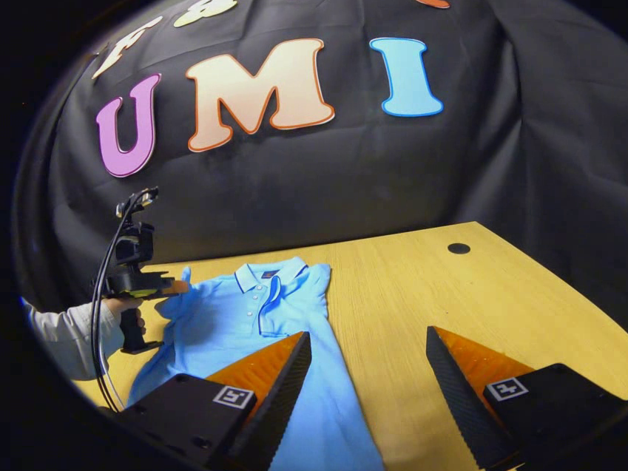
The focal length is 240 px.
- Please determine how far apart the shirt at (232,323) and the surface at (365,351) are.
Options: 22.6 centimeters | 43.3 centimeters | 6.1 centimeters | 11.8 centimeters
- 22.6 centimeters
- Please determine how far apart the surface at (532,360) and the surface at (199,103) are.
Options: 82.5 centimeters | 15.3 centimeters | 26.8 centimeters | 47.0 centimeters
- 82.5 centimeters
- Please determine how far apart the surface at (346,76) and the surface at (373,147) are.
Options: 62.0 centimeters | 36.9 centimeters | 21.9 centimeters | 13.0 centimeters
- 21.9 centimeters
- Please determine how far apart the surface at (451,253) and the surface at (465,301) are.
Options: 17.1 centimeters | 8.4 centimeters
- 17.1 centimeters
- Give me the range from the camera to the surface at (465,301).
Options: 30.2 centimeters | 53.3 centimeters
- 30.2 centimeters
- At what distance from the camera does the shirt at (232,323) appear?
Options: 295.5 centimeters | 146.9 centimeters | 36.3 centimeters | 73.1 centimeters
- 36.3 centimeters
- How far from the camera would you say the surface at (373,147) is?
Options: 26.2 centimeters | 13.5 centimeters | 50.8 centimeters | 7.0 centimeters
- 50.8 centimeters
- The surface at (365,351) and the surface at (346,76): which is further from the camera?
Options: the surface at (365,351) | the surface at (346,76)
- the surface at (346,76)
